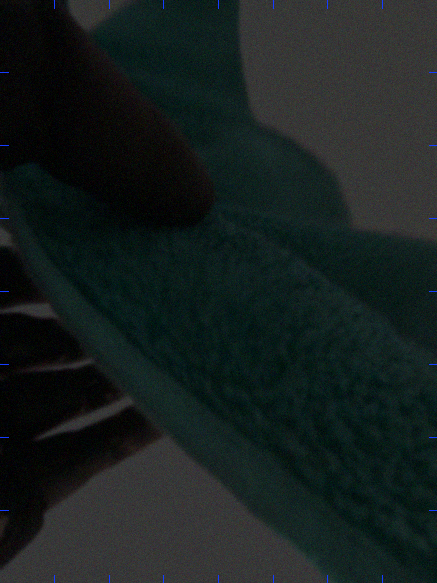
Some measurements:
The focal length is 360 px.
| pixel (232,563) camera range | 527 mm. |
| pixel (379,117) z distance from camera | 505 mm. |
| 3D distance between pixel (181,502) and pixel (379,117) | 663 mm. |
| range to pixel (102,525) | 612 mm. |
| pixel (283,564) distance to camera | 503 mm. |
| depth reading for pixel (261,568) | 512 mm. |
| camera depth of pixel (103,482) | 636 mm. |
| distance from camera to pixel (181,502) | 579 mm. |
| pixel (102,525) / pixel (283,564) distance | 314 mm. |
